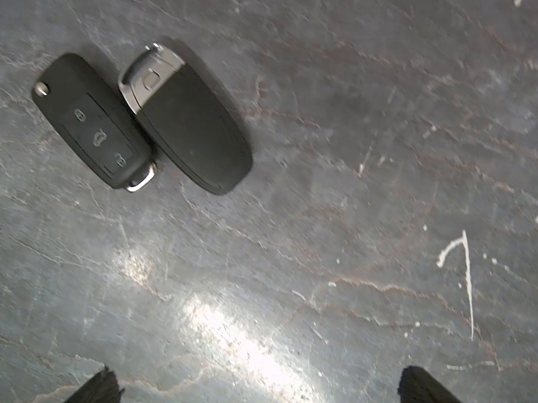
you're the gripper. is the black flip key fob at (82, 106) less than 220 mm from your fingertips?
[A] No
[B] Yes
B
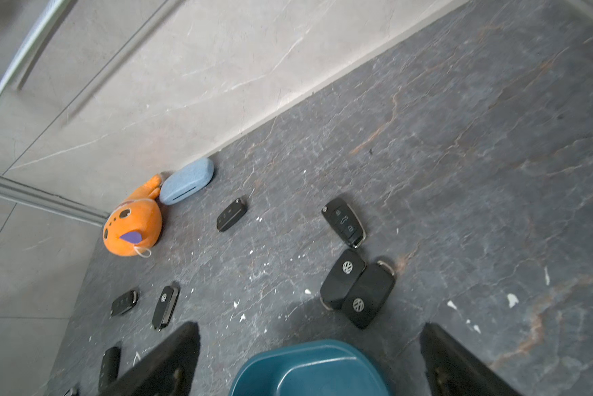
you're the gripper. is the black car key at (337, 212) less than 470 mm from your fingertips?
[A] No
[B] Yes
B
